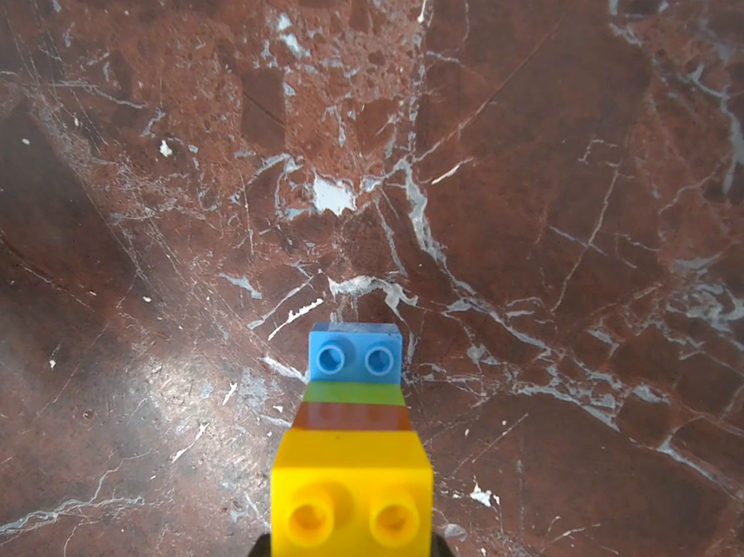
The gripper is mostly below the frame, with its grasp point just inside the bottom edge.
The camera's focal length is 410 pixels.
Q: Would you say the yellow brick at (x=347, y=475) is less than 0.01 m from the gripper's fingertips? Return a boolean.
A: False
